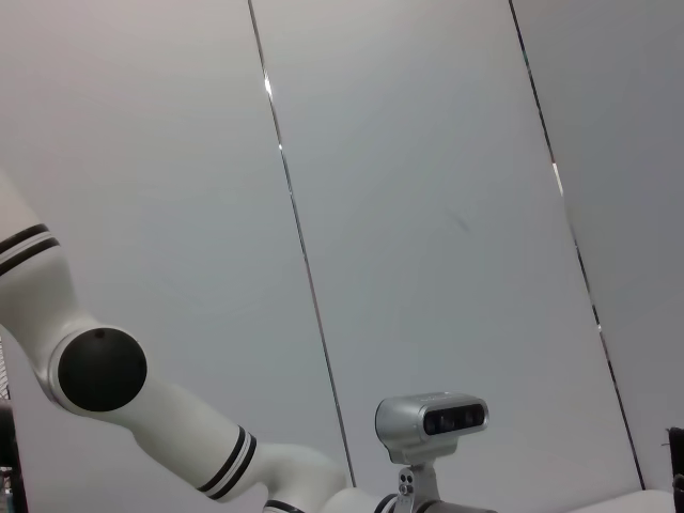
> For this image, determine the depth of the spot at (434, 56). Give it in mm. Just the number.
936
> distance from camera to the spot at (434, 70)? Give it in mm. Just the number.
934
> So how far away from us is the spot at (5, 286) in this picture? Give it in mm. Just the number.
437
> Between the spot at (304, 31) and the spot at (188, 436), which is further from where the shot was taken?
spot at (304, 31)
> Q: distance between the spot at (574, 456) and the spot at (188, 436)? Give it in mm. Just the number.
633
> Could you estimate how far the spot at (574, 456) is from the camera? Give it in mm. Just the number.
922
